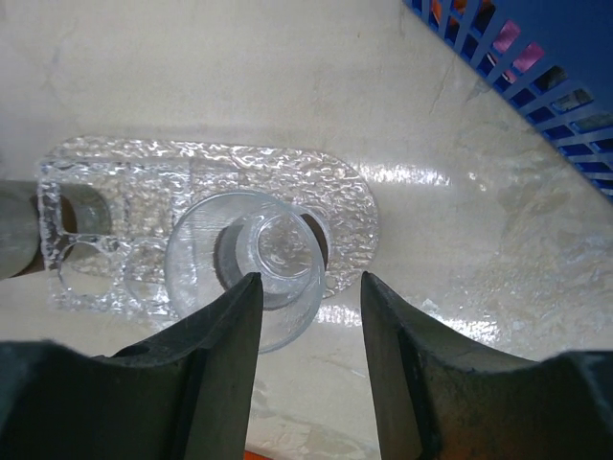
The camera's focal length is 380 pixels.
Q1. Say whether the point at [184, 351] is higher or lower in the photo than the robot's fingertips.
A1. In the photo, the point at [184, 351] appears lower than the robot's fingertips.

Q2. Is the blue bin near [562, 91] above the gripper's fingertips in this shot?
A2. Yes.

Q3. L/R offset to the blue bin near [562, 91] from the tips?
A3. Should be 12.7 cm right.

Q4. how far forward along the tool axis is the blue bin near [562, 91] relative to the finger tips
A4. That'd be 9.4 cm.

